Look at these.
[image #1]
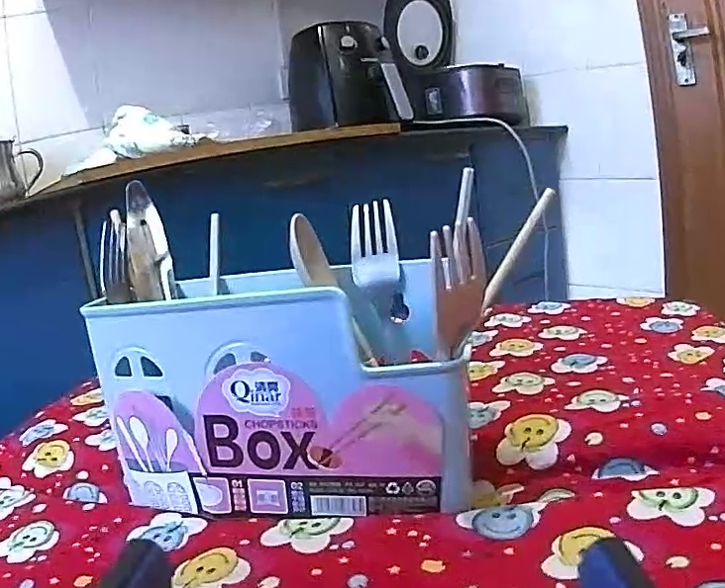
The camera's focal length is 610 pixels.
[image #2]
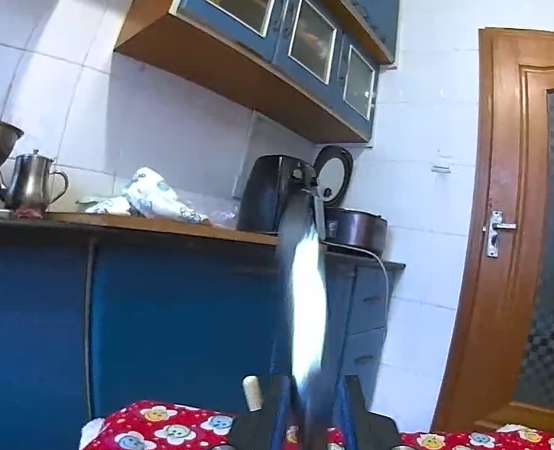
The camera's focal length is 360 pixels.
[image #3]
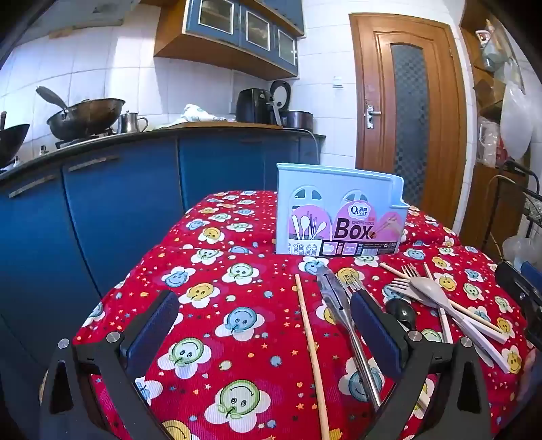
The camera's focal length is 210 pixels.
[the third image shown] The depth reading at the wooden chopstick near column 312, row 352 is 13 centimeters.
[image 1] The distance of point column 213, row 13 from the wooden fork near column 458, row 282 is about 142 centimeters.
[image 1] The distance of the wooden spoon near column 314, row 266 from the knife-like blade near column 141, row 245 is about 11 centimeters.
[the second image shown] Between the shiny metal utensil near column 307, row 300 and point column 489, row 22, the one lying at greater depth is point column 489, row 22.
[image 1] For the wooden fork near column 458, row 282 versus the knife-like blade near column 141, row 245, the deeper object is the knife-like blade.
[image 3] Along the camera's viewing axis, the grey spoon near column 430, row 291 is 15 centimeters out.
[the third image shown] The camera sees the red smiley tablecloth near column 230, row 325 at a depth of 16 centimeters.
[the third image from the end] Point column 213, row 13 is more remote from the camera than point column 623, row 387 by 104 centimeters.
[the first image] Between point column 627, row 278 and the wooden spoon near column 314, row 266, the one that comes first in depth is the wooden spoon near column 314, row 266.
